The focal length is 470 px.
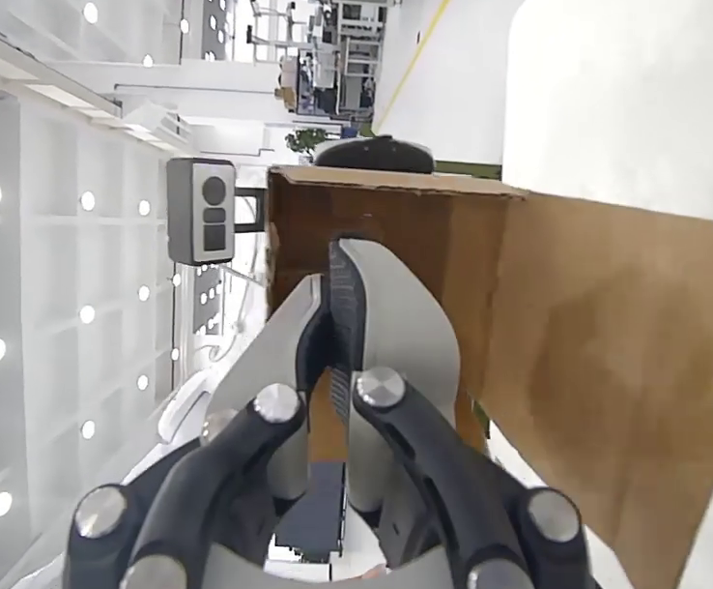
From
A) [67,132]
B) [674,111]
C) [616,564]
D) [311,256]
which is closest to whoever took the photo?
[311,256]

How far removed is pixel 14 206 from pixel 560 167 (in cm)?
479.2

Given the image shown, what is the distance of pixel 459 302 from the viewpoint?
0.209 metres

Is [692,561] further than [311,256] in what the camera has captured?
Yes

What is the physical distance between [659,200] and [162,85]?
5205mm

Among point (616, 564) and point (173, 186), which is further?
point (616, 564)

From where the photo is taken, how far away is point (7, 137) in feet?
12.452

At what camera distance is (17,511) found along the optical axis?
14.094ft

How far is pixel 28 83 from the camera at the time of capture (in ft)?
11.847

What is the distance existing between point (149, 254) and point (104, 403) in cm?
191.3

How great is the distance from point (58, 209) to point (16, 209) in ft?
1.551

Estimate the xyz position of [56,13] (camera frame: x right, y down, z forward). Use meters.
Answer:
(-2.758, -2.562, 3.925)

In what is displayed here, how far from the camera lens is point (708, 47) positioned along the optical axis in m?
0.286

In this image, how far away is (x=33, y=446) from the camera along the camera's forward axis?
4367 millimetres

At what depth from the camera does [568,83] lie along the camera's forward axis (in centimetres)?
46.0

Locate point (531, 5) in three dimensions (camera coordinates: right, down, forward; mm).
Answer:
(208, -345, 531)

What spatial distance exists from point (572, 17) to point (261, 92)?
4827 mm

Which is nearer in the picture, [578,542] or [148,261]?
[578,542]

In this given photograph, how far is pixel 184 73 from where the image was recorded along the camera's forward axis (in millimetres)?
4580

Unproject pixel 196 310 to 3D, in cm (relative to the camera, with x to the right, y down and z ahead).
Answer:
(-232.2, 24.4, 652.8)

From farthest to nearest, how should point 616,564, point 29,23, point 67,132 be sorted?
point 67,132 → point 29,23 → point 616,564

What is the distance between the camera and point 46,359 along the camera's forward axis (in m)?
4.448

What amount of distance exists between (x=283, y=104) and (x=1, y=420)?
412.2 centimetres
